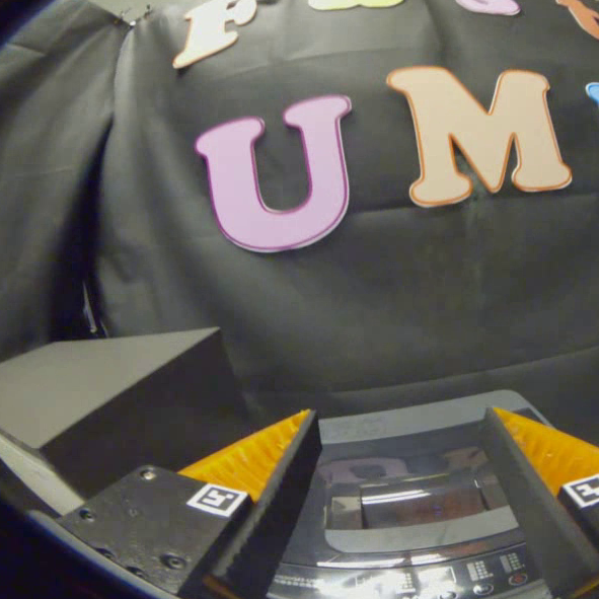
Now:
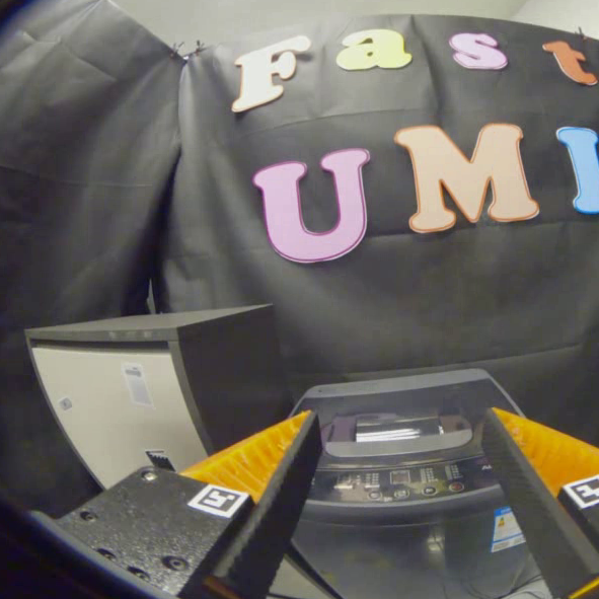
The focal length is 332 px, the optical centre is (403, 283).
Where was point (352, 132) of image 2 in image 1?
[326, 77]
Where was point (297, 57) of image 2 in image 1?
[259, 1]
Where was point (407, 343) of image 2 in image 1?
[409, 351]
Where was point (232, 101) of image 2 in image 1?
[175, 56]
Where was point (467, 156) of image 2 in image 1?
[484, 106]
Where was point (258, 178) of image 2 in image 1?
[202, 143]
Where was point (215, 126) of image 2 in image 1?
[154, 87]
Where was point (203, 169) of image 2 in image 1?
[137, 140]
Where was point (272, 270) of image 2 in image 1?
[223, 263]
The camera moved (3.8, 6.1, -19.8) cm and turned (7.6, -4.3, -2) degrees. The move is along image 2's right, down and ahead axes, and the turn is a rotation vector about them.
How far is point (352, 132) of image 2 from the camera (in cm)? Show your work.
Match in image 1: (326, 77)
Lens distortion: too large to triangulate
Estimated depth ≈ 74.2 cm
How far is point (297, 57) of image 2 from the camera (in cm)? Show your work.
Match in image 1: (259, 1)
Lens distortion: too large to triangulate
Estimated depth ≈ 74.5 cm
